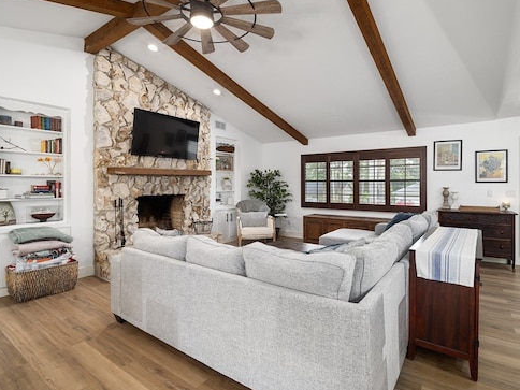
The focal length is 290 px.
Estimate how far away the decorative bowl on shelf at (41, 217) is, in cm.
376.6
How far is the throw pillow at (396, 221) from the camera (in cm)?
344.6
